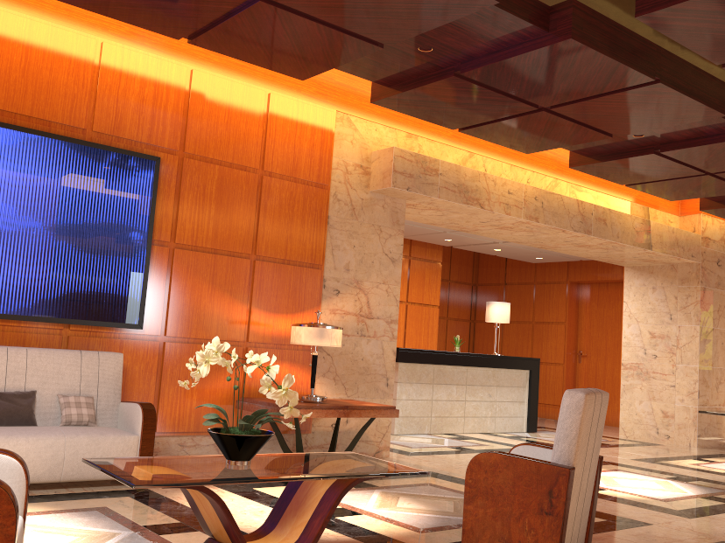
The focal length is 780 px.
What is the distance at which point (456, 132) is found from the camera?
8.90 m

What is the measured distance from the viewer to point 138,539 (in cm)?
421

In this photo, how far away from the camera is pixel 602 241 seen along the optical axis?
1026 centimetres

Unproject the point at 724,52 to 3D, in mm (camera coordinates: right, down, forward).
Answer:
(2473, -1501, 5238)

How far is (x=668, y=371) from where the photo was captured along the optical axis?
11791 millimetres

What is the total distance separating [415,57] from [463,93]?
65 cm

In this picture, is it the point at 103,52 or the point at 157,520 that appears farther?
the point at 103,52

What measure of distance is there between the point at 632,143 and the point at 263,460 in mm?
5567

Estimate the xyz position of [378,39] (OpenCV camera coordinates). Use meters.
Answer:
(0.12, -1.65, 5.48)

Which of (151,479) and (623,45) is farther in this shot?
(623,45)

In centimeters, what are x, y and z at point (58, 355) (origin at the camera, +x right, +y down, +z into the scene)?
(-225, 62, 579)

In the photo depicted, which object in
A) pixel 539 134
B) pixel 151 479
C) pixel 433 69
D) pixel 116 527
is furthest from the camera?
pixel 539 134

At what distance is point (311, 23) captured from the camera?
17.3 ft

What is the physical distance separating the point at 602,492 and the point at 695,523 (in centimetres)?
115

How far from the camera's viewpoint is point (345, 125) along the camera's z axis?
26.0 ft

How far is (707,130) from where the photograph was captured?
7281mm

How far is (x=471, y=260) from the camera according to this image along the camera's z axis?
1694cm

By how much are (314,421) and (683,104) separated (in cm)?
439

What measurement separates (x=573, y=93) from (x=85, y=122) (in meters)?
3.94

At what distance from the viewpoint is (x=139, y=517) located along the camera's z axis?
185 inches

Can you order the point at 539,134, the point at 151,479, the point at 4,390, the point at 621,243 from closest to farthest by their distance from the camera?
the point at 151,479 < the point at 4,390 < the point at 539,134 < the point at 621,243

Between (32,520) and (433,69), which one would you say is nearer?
(32,520)

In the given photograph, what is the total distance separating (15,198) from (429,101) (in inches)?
135
